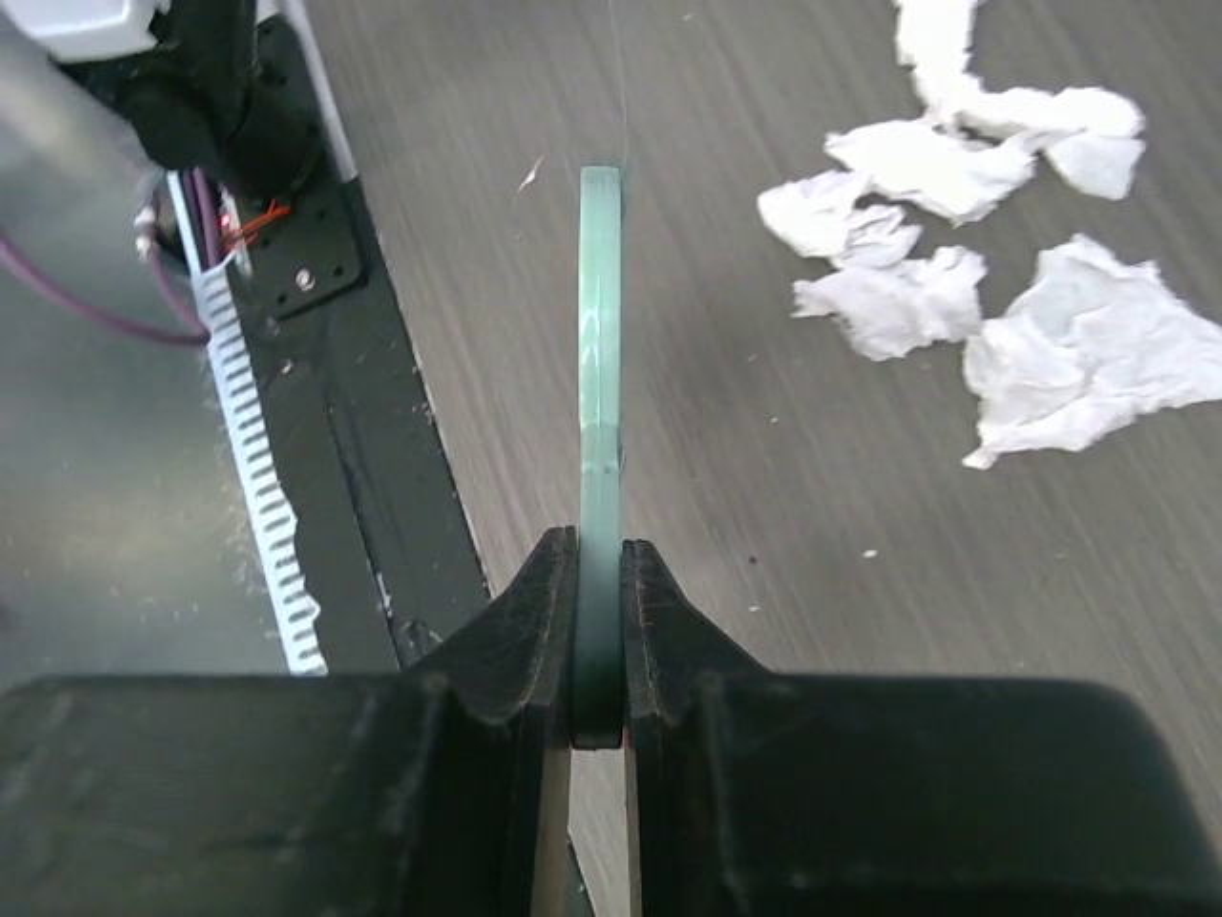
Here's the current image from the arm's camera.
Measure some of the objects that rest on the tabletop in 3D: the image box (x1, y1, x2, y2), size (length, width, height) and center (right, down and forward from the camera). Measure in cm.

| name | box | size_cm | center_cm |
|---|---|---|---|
| crumpled white tissue | [792, 246, 987, 361] | [8.8, 4.5, 1.9] | [13.7, -7.3, 36.4] |
| crumpled white tissue | [825, 120, 1035, 225] | [9.5, 4.2, 1.9] | [15.5, -14.5, 37.0] |
| crumpled white tissue | [758, 170, 869, 258] | [5.0, 4.7, 1.5] | [10.1, -12.6, 38.2] |

